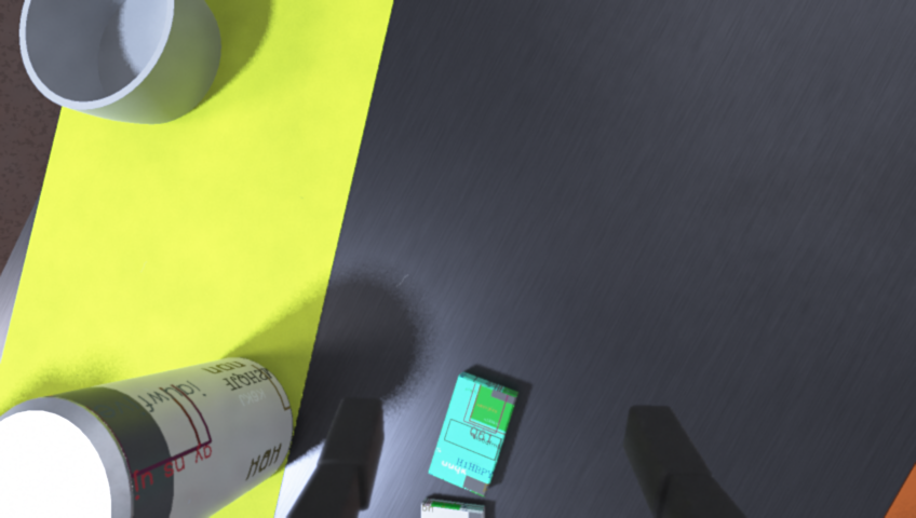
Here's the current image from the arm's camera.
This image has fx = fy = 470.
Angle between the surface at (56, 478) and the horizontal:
0°
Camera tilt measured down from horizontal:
78°
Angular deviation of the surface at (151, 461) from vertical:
0°
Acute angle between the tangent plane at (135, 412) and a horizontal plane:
90°
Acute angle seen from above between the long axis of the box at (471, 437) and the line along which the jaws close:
74°
